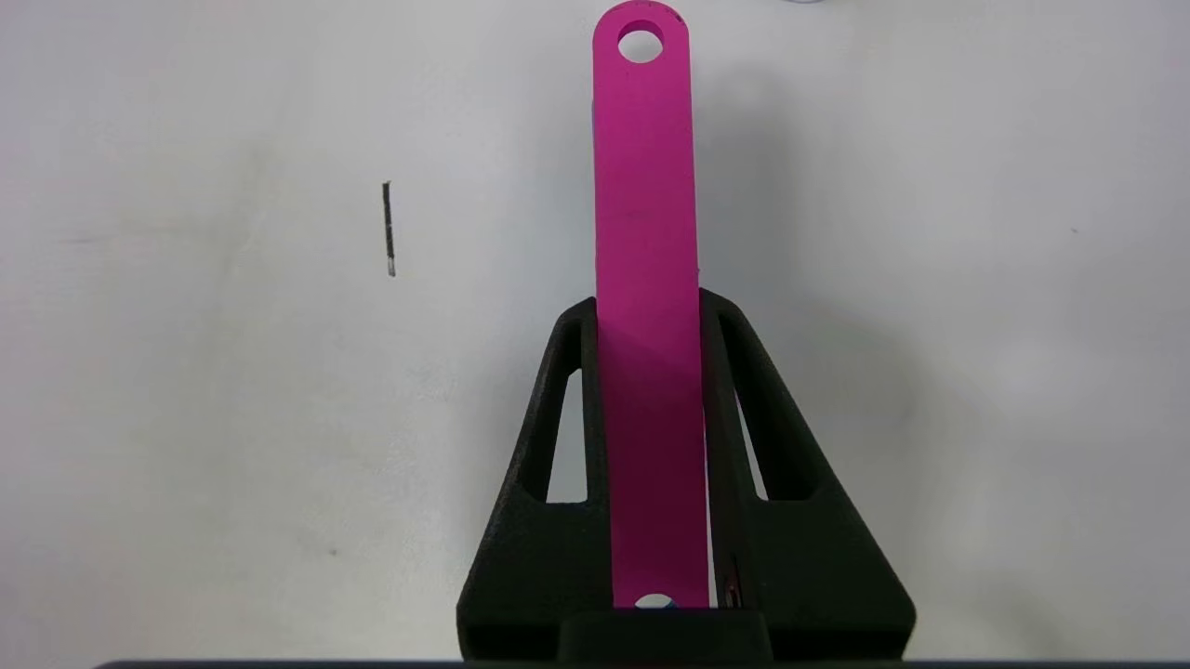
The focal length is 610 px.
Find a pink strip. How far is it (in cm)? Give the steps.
Location: (642, 231)
Opposite edges: (596, 306), (699, 302)
Span in the image = √((699 − 596)² + (306 − 302)²) = 103 px
Real span ≈ 2.1 cm
Depth = focal length × real span ÷ span in the image = 610 × 2.1 ÷ 103 = 12.4 cm
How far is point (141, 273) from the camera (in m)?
0.16
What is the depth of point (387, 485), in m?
0.15
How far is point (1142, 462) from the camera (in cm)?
14.3
